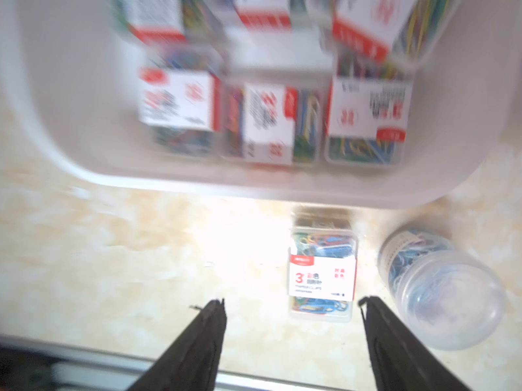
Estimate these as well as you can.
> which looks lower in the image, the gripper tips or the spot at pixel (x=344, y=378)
the spot at pixel (x=344, y=378)
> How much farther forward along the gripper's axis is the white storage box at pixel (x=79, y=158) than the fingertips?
5.5 centimeters
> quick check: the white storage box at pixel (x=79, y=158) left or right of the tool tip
left
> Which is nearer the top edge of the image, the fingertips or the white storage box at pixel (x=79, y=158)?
the white storage box at pixel (x=79, y=158)
